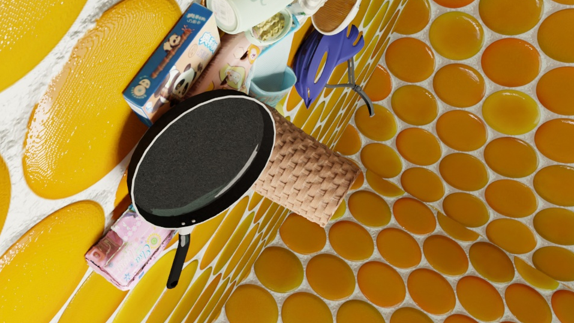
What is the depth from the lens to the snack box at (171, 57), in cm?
70.0
